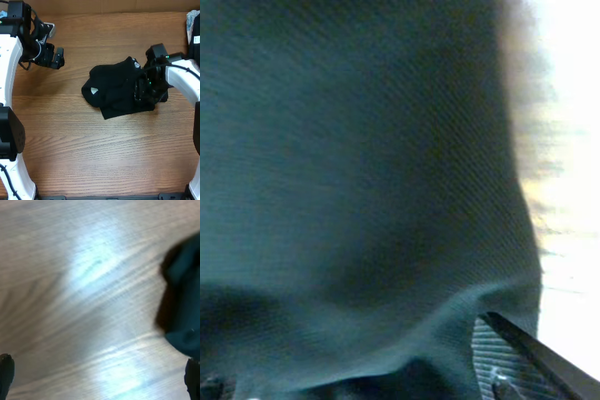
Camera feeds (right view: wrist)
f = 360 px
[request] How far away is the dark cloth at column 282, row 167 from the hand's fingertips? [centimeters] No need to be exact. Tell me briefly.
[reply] Straight-line range from the fingertips to the dark cloth at column 282, row 167: 5cm.
